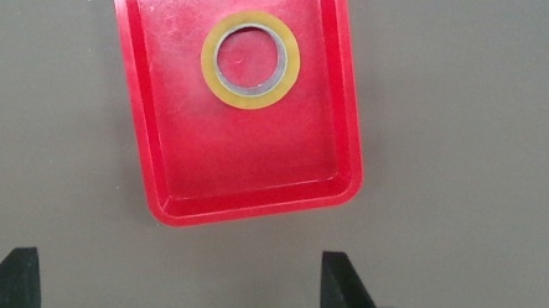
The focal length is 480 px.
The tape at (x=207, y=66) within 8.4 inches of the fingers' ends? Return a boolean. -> False
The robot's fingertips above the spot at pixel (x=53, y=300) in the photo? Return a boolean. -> True
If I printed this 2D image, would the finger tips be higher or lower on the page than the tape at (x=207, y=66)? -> Lower
